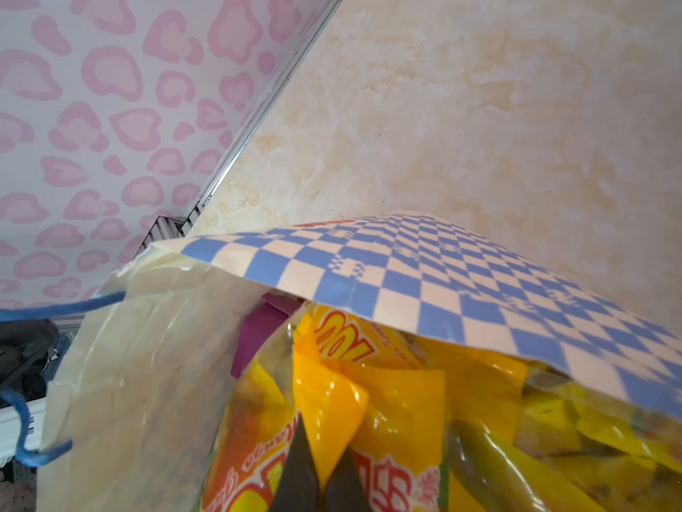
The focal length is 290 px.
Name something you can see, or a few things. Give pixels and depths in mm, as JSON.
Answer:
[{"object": "yellow-orange packet", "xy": [332, 399], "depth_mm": 75}]

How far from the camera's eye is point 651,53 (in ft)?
0.856

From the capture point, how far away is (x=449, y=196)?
1.049 feet

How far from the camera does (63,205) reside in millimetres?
442

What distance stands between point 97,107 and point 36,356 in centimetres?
41.0

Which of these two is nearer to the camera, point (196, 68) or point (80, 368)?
point (80, 368)

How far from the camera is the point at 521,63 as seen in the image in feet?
0.993

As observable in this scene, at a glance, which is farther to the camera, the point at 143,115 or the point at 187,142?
the point at 187,142

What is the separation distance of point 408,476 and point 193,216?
0.574 metres

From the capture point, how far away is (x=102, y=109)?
391 mm

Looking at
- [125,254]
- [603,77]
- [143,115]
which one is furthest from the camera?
[125,254]

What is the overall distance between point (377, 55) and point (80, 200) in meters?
0.522

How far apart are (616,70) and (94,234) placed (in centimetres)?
75.8

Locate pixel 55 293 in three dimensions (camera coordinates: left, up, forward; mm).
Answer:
(587, -72, 538)

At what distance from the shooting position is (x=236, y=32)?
43.3 centimetres

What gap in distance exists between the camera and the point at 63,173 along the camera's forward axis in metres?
0.412

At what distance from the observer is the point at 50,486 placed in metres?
0.117

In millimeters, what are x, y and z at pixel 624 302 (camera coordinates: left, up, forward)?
(-228, -35, 251)
